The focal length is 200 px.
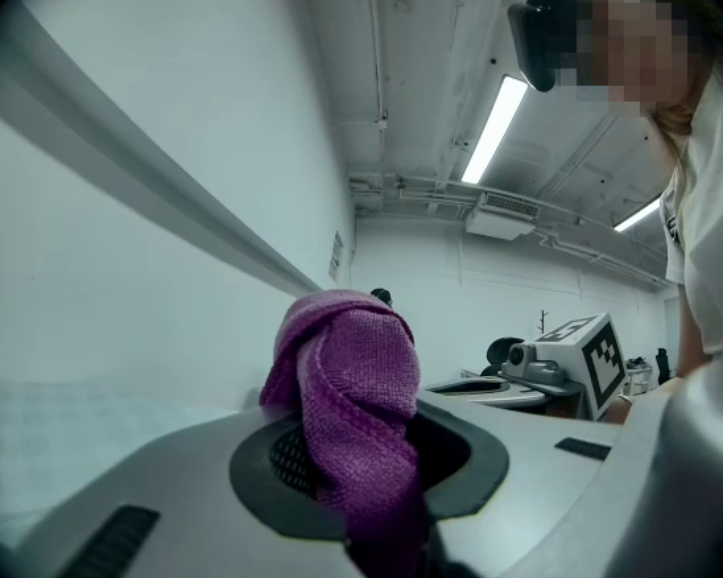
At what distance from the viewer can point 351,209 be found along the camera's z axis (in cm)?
274.2

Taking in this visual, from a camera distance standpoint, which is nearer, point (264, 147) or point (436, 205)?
point (264, 147)

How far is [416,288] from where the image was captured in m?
2.850

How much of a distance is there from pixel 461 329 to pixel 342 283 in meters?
1.811

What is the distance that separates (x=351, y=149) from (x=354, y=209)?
103.0 cm

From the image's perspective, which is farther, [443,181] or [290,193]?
[443,181]

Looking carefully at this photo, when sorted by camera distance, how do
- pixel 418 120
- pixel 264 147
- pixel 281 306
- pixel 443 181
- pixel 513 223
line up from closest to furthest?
pixel 264 147, pixel 281 306, pixel 418 120, pixel 443 181, pixel 513 223

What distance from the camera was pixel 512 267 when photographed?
9.230 ft

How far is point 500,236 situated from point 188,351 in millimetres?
3741

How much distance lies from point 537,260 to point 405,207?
2499 mm

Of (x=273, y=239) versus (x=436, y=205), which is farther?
(x=436, y=205)

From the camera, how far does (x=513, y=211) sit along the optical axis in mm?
2144

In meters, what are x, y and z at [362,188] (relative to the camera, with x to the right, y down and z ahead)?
(0.011, -1.352, 2.507)

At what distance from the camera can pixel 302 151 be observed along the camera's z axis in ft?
3.767

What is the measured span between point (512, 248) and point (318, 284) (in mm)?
3192

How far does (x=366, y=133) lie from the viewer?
1.778 metres

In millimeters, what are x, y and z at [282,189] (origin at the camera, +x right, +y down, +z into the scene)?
(-443, -568, 1022)

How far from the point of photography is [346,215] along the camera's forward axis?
251.3 cm

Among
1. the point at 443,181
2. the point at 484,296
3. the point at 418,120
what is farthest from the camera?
the point at 484,296

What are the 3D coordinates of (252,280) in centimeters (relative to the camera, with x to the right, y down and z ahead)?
(-64.2, -5.3, 109.0)

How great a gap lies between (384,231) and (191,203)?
108.29 inches

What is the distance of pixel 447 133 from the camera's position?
1.733m

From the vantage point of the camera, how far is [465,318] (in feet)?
8.854
